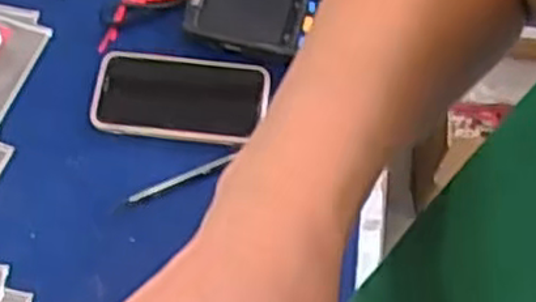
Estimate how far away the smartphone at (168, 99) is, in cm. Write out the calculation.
Edges: (94, 89), (267, 107)
Actual size across the view ~ 15.4 cm
Size in the image = sqrt((267 - 94)**2 + (107 - 89)**2) = 174 px
Focal length ~ 880 px
Depth = focal length * actual size / size in the image = 880 * 15.4 / 174 = 77.9 cm
